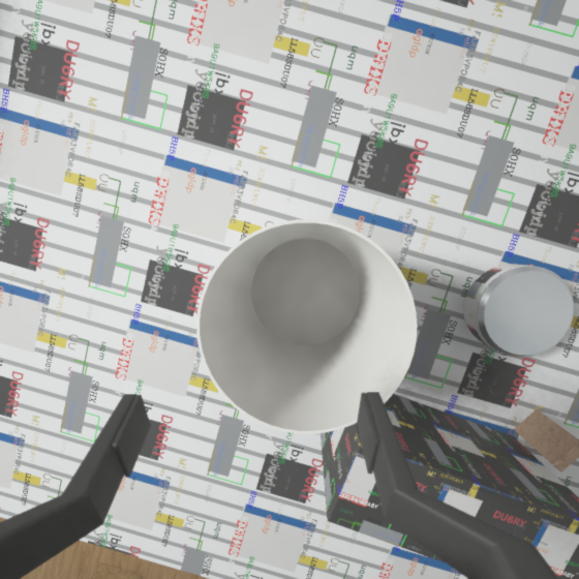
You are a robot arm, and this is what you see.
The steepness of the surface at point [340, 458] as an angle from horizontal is 90°.
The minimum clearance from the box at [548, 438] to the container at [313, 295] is 0.20 m.
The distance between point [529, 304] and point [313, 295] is 0.19 m.
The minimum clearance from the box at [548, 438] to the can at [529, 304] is 0.07 m.
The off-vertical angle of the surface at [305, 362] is 3°.
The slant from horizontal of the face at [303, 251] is 0°.
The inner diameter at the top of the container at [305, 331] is 0.12 m.
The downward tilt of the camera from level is 82°.
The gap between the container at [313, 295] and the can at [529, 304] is 0.10 m.
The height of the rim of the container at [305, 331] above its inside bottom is 0.15 m.
